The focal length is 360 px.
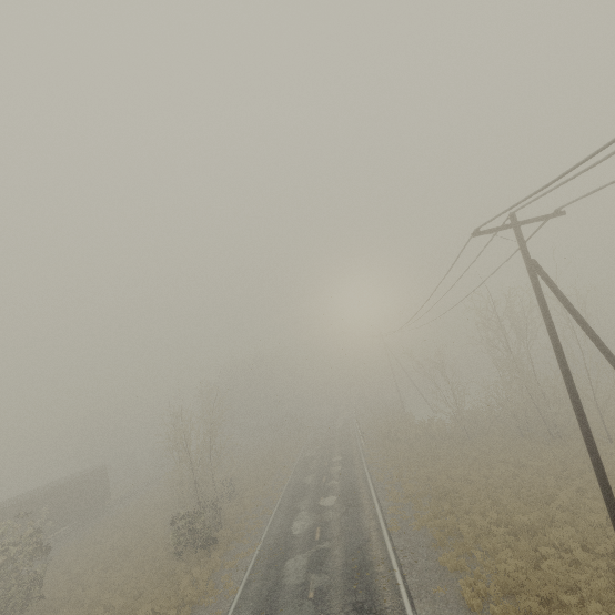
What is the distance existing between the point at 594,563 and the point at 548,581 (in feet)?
5.90

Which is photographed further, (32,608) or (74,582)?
(74,582)

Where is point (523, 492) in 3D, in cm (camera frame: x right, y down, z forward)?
(1125, 978, 1931)

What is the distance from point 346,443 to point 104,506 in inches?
1151

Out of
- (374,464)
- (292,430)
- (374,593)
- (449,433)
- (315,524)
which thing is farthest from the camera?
(292,430)

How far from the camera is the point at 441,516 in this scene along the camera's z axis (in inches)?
759

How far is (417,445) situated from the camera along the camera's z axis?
33.7 m

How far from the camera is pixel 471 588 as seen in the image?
13019mm

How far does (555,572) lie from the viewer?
41.4 ft

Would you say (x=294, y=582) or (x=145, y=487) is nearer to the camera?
(x=294, y=582)

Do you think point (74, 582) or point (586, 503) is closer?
point (586, 503)

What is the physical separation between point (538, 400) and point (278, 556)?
22.1 meters

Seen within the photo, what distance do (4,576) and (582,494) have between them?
2984 cm

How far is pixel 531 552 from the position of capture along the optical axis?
14.2 meters

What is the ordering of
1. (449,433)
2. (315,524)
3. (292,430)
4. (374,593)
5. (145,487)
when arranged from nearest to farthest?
(374,593) < (315,524) < (449,433) < (145,487) < (292,430)

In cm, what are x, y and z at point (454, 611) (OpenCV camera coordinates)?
(493, 1034, 1238)

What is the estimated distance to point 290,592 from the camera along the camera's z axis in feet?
50.1

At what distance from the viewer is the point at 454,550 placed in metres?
15.8
